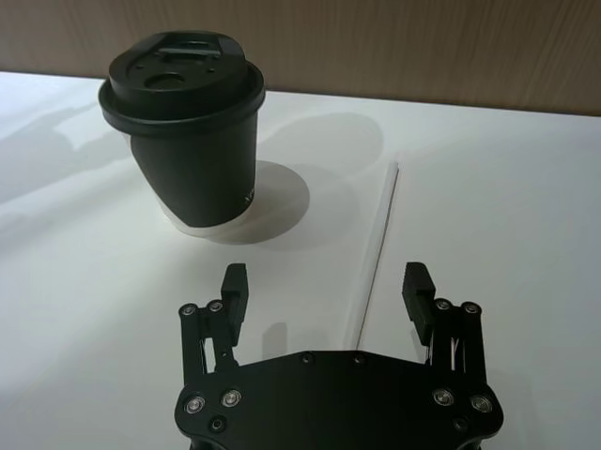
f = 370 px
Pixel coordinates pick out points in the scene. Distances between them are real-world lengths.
line length pixel (392, 33) to pixel (481, 179): 17 centimeters
pixel of the straw: (380, 235)
